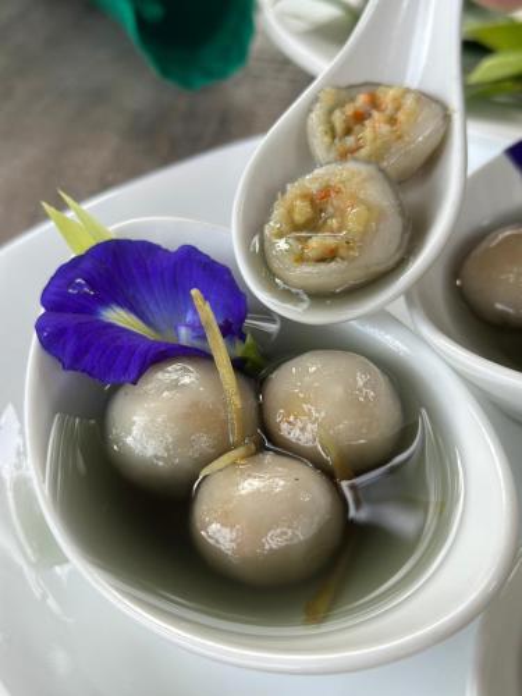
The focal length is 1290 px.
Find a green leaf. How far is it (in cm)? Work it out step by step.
Pixel: (78, 227)
Opposite edges: (42, 202), (98, 242)
Size in pixels = √((98 - 42)² + (242 - 202)²) = 69 px
Real size ≈ 1.4 cm
Distance = focal length × real size / size in pixels = 1290 × 1.4 / 69 = 26.2 cm
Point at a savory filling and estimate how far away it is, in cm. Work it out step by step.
Pixel: (322, 219)
Opposite edges: (269, 233), (373, 206)
Size in pixels = √((373 - 269)² + (233 - 206)²) = 107 px
Real size ≈ 2.2 cm
Distance = focal length × real size / size in pixels = 1290 × 2.2 / 107 = 26.5 cm
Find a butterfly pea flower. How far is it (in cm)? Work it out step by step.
Pixel: (137, 308)
Opposite edges: (36, 322), (242, 294)
Size in pixels = √((242 - 36)² + (322 - 294)²) = 208 px
Real size ≈ 4.2 cm
Distance = focal length × real size / size in pixels = 1290 × 4.2 / 208 = 26.0 cm
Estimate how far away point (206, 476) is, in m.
0.24
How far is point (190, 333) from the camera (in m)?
0.26
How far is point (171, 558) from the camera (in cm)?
24.3
